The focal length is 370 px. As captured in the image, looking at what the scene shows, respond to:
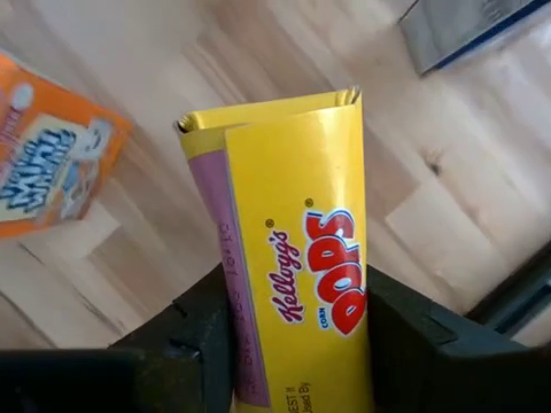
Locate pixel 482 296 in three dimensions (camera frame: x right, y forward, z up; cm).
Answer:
(14.2, 25.9, -6.2)

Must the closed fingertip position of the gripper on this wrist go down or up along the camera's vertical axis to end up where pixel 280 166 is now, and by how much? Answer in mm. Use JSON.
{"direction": "up", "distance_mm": 26}

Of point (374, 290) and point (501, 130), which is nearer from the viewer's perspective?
point (374, 290)

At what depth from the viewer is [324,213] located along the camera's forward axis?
0.073 meters

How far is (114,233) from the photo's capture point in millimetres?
241

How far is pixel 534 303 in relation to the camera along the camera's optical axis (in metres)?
0.241

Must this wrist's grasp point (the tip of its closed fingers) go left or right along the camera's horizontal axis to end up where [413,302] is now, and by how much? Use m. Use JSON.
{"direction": "right", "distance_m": 0.021}

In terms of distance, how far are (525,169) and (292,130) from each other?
0.812 feet

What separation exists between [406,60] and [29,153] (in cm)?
22.3

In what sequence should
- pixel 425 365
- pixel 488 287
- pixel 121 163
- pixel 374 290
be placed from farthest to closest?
1. pixel 488 287
2. pixel 121 163
3. pixel 374 290
4. pixel 425 365

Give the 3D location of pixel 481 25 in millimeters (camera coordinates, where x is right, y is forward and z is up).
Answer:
(95, 174, 84)

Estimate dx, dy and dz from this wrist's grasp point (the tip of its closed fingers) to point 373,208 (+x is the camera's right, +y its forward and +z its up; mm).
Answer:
(59, 141, 18)

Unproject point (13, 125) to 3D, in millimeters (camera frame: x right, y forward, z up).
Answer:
(-94, 129, 29)

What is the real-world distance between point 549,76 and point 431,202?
115 millimetres

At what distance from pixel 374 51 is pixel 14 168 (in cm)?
21.4

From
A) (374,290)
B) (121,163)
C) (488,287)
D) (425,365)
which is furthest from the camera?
(488,287)

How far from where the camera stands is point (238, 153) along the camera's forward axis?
2.78 inches

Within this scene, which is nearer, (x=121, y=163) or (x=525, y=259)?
(x=121, y=163)

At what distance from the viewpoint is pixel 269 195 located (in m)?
0.072

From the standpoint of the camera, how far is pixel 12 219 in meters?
0.158

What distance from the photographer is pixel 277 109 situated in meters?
0.074

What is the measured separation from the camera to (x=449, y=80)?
248 mm

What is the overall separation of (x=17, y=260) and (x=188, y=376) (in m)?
0.242

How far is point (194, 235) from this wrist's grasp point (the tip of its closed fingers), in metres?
0.147

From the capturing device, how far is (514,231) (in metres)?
0.257
